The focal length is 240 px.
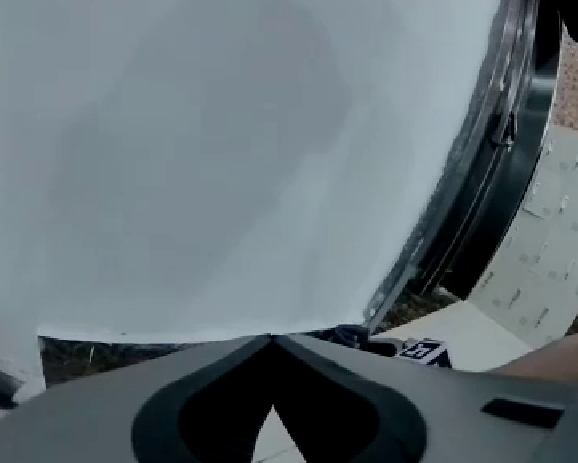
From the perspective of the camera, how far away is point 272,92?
211 mm

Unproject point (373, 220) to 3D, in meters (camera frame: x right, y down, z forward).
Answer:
(0.149, -0.018, 0.413)

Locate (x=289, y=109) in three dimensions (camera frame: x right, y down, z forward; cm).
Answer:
(0.1, -12.6, 23.0)

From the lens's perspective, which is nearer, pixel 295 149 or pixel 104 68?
pixel 104 68

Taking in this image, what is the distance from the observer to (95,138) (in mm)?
151

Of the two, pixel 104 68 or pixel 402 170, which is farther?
pixel 402 170

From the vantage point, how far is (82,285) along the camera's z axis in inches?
7.77

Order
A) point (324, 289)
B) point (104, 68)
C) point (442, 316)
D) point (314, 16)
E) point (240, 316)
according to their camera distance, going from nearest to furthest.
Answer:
1. point (104, 68)
2. point (314, 16)
3. point (240, 316)
4. point (324, 289)
5. point (442, 316)

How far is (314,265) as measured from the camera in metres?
0.38

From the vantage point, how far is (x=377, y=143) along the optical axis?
325 mm

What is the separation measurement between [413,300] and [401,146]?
131.9 centimetres

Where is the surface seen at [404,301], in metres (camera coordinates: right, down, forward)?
(0.656, 0.411, 1.307)

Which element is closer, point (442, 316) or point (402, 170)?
point (402, 170)

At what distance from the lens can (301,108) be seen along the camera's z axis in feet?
0.78

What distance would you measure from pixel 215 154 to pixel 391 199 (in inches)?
12.78

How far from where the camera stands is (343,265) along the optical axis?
428 mm

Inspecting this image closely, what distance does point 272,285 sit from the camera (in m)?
0.35

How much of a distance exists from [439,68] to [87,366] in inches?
26.84

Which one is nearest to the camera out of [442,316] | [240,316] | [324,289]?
[240,316]

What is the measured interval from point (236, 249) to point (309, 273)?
14.7 cm

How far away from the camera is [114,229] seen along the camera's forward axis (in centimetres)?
19.4

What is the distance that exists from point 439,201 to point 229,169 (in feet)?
1.61

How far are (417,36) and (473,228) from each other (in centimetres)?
166.5
